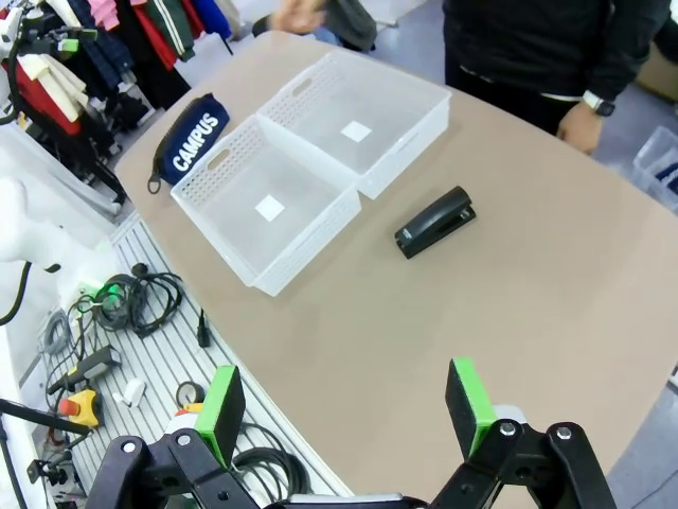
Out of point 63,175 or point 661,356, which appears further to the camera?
point 63,175

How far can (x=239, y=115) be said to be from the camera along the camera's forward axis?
0.808 metres

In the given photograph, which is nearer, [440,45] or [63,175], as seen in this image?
[63,175]

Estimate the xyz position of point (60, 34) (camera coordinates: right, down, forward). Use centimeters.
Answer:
(-57.1, -46.5, 53.4)

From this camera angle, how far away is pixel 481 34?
60.5 cm

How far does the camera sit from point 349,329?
0.512 metres

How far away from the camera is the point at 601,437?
350 mm

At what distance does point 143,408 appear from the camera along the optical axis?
27.89 inches

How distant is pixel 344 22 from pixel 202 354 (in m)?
1.880

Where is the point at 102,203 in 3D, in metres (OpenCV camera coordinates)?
(-1.521, -0.375, 2.125)

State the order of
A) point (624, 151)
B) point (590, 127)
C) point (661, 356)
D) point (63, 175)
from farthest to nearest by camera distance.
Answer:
1. point (63, 175)
2. point (624, 151)
3. point (590, 127)
4. point (661, 356)

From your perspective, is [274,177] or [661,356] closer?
[661,356]

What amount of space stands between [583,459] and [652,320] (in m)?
0.466

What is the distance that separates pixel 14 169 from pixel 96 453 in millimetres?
1425

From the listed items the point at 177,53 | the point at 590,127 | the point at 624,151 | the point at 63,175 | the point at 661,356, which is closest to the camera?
the point at 661,356

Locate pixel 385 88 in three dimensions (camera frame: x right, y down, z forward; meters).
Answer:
(0.084, -0.320, 0.662)

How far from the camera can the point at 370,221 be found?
0.577 metres

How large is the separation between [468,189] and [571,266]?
191 millimetres

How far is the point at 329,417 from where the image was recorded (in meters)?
0.466

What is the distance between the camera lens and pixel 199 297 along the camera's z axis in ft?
2.014

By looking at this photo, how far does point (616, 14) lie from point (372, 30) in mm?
1793

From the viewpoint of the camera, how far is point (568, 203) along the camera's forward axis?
0.489 metres

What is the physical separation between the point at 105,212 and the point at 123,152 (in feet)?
2.392
